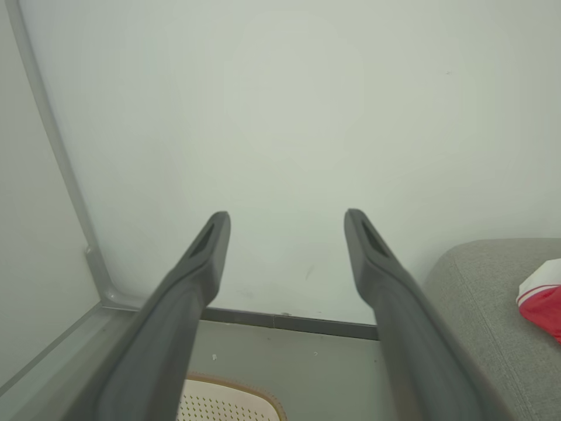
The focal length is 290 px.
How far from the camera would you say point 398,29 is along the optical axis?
44.9 cm

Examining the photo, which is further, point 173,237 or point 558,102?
point 173,237

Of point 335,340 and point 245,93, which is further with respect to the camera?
point 335,340

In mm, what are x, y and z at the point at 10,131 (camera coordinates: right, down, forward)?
(-576, -168, 579)

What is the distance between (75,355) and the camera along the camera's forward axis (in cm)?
73.8

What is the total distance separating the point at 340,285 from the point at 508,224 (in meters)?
0.350

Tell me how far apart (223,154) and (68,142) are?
413 mm

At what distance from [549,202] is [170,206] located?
2.493ft

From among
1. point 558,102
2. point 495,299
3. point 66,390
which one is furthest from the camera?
point 66,390

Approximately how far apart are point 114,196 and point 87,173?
8.8cm

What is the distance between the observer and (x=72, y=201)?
0.731 metres

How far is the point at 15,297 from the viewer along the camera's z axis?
0.598 m

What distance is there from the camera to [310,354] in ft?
2.343

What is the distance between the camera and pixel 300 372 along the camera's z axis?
671mm

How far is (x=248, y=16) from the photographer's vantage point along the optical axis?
1.602ft

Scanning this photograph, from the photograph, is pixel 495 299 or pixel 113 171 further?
pixel 113 171

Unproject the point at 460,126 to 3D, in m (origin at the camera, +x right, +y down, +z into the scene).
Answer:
(0.300, -0.140, 0.485)

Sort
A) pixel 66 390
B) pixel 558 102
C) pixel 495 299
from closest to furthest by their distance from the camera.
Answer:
pixel 495 299 < pixel 558 102 < pixel 66 390

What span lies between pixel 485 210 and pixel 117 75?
2.528 feet

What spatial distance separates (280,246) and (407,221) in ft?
0.904

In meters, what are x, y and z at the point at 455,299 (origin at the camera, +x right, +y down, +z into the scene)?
(0.248, 0.126, 0.414)

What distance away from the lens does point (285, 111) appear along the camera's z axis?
1.784 ft

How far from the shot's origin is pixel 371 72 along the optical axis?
19.02 inches
